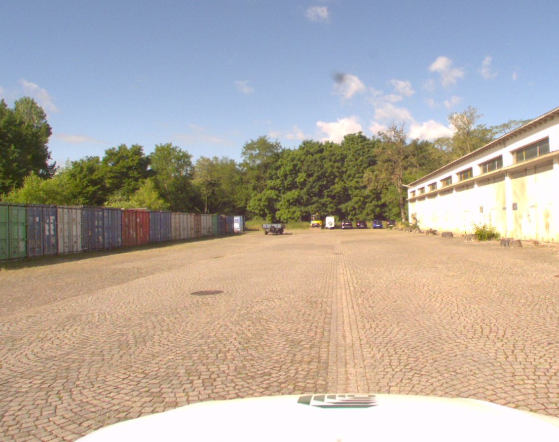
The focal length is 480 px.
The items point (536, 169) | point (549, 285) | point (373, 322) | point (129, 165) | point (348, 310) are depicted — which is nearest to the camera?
point (373, 322)

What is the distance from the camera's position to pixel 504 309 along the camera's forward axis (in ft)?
23.4

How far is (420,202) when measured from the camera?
53.6 metres

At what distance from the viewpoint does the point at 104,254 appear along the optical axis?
30.2 meters

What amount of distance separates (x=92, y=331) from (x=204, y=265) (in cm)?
1296

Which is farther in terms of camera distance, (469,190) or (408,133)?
(408,133)

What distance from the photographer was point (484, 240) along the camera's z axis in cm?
2490

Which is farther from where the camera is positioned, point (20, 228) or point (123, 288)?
point (20, 228)

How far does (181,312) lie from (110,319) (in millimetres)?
1142

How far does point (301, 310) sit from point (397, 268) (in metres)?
6.82

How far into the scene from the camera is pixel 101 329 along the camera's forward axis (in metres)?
7.76

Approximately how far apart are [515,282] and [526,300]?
7.71ft

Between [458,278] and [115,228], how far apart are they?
25599mm

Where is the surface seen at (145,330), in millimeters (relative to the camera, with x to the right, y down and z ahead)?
(-1938, 1619, 7469)

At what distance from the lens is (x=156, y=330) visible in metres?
7.43

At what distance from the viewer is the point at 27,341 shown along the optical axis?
23.5ft

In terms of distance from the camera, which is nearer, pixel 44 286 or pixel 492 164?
pixel 44 286

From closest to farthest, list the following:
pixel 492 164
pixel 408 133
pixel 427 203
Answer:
pixel 492 164 < pixel 427 203 < pixel 408 133

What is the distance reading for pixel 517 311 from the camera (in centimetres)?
690

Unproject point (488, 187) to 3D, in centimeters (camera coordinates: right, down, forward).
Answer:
(1344, -209, 2907)

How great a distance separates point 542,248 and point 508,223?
26.6 feet

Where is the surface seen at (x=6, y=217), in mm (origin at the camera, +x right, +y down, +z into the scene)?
(-11398, -168, 21795)

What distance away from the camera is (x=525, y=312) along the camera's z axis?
6.78m
